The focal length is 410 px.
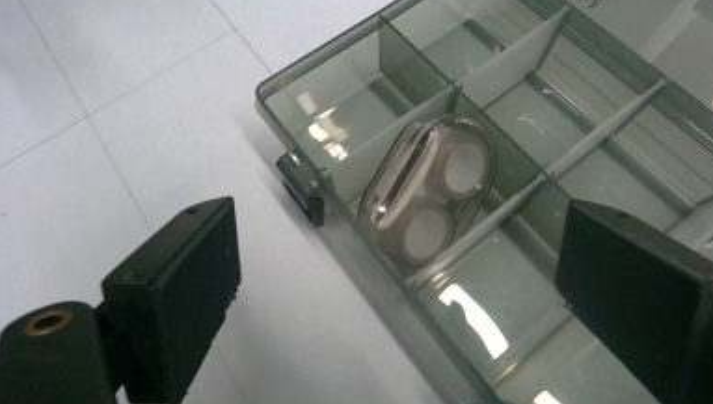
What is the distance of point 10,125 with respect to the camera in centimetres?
21.5

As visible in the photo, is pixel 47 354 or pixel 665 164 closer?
pixel 47 354

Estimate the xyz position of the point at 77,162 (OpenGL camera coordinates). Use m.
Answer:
(-0.141, 0.020, -0.205)

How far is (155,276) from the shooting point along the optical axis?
2.51 inches

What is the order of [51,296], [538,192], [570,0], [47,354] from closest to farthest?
[47,354] < [538,192] < [51,296] < [570,0]

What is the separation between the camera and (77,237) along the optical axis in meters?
0.191

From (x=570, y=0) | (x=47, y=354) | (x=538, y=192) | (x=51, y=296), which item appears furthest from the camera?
(x=570, y=0)

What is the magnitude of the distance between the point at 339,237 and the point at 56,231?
135 millimetres

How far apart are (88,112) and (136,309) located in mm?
198

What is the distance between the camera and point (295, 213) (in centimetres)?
18.8

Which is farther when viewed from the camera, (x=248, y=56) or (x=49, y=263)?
(x=248, y=56)

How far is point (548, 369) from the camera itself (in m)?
0.156

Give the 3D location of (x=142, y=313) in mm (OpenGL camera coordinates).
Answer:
(-33, -17, -63)

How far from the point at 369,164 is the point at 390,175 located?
0.049 ft

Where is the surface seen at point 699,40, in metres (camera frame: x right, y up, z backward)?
(0.177, 0.084, -0.206)

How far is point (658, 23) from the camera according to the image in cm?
21.1

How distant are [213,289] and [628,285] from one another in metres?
0.081

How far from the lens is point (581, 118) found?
193mm

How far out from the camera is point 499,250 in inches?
6.83

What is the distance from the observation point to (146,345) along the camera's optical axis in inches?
2.52

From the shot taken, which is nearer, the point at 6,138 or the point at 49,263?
the point at 49,263

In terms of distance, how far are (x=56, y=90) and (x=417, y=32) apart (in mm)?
197

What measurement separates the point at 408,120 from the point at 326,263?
71 millimetres
